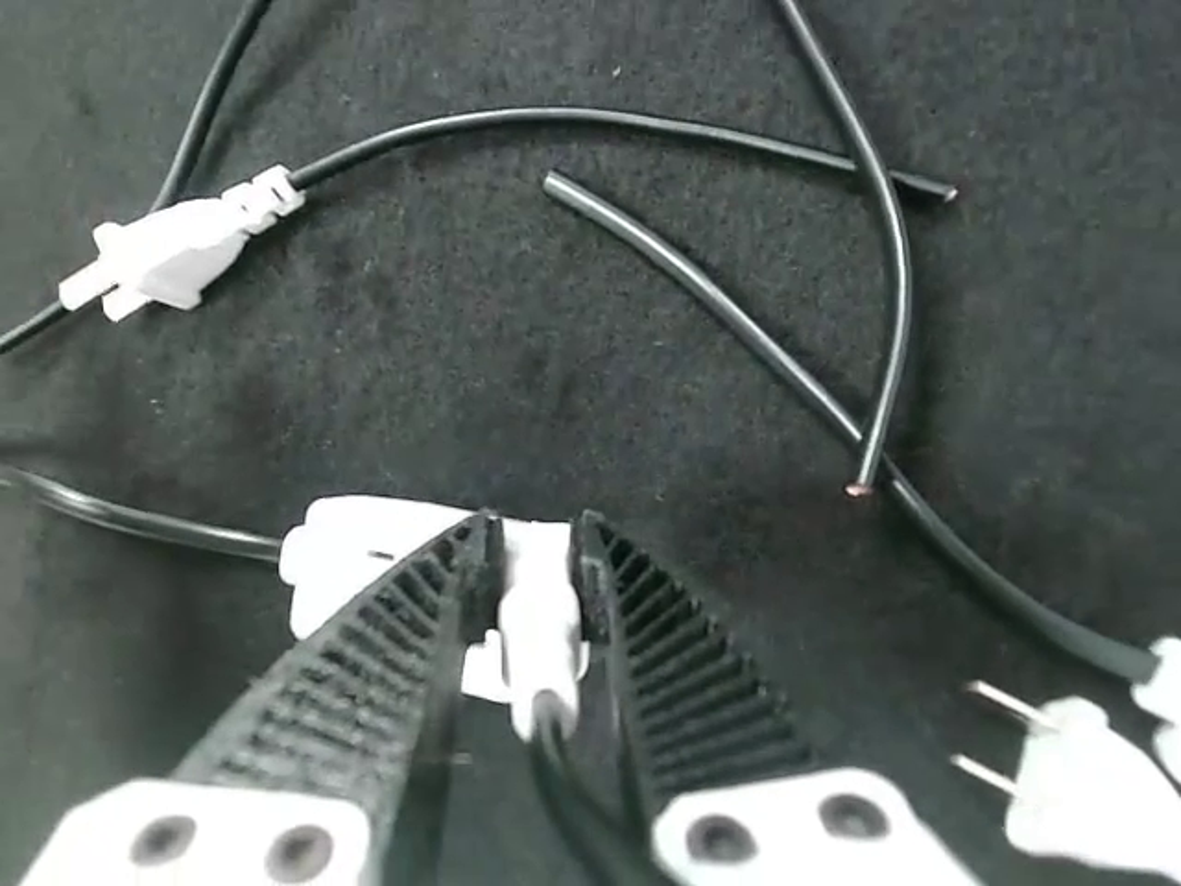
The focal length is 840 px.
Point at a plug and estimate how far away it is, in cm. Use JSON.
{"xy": [161, 257], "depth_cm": 16.8}
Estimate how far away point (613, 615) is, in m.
0.108
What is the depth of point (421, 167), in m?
0.171
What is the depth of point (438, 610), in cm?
10.8
